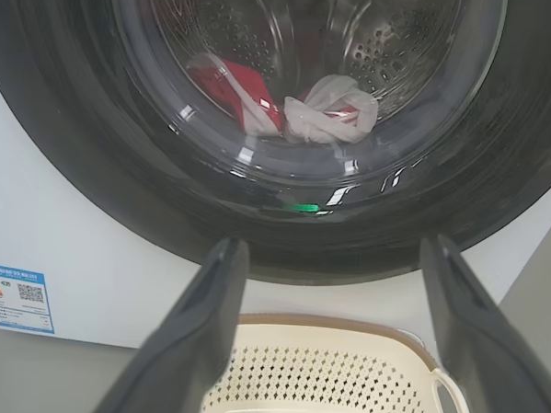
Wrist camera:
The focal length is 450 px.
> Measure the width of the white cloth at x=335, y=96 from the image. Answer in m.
0.099
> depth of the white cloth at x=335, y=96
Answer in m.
0.484
